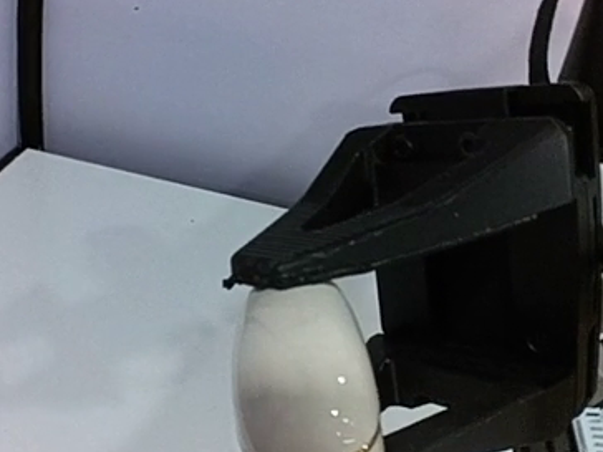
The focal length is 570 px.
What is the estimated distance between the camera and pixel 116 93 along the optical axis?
2.674 feet

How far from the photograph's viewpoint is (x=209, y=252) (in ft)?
2.274

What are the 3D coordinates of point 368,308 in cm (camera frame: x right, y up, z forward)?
(7.8, -9.7, 65.8)

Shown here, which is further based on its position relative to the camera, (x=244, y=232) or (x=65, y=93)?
(x=65, y=93)

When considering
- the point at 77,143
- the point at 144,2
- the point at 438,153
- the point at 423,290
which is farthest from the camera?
the point at 77,143

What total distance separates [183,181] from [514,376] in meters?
0.781

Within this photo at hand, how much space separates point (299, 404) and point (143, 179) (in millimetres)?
770

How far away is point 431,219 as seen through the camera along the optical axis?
0.112m

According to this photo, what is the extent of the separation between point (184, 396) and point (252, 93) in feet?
1.458

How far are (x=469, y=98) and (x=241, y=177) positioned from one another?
0.717 metres

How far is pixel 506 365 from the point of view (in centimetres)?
15.4

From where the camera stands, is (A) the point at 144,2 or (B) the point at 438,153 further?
(A) the point at 144,2

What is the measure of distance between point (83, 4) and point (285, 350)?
2.649ft

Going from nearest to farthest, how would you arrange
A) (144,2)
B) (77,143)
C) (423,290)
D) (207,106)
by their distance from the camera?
(423,290)
(144,2)
(207,106)
(77,143)

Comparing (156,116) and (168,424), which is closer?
(168,424)

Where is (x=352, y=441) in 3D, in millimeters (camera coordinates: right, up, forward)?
(7, -31, 77)

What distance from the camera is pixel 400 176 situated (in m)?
0.148

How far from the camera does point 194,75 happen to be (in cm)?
78.3

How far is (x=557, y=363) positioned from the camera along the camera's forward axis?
0.145m

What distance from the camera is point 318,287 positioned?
0.330 feet

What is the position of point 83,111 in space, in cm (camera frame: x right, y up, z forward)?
(-34.3, 17.7, 83.8)

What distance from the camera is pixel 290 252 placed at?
0.347 ft

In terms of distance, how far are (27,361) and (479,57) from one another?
65.3 centimetres
